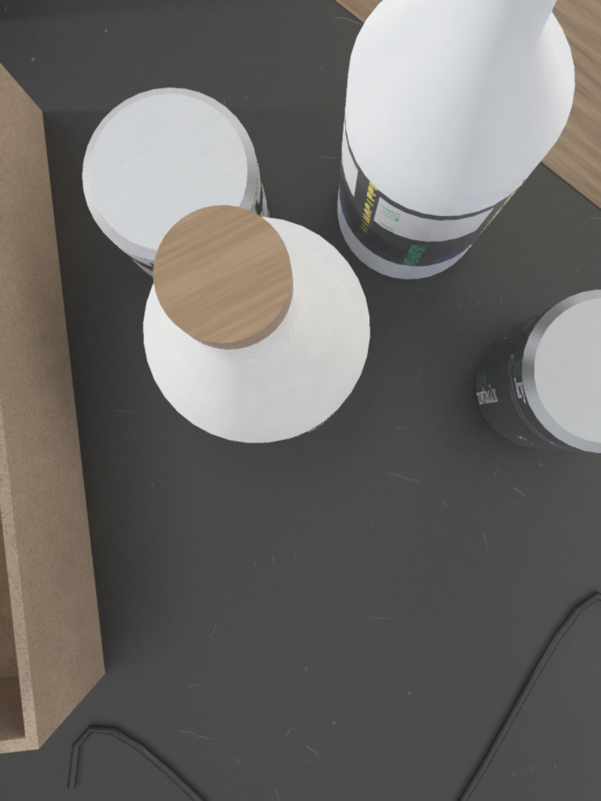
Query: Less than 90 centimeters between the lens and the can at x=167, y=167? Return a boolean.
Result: True
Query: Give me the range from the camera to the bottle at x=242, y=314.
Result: Roughly 20.8 centimeters from the viewpoint.
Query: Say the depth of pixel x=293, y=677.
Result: That's 50.4 centimeters.
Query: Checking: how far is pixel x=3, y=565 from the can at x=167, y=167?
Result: Roughly 23.3 centimeters.
